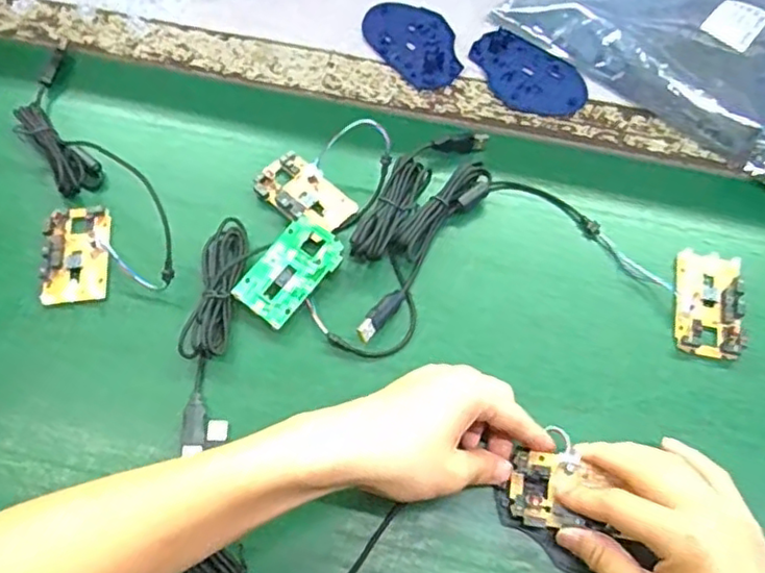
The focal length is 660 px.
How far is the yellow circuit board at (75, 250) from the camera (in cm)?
48.7
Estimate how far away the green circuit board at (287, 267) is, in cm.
47.4
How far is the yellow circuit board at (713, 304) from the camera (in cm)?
47.4
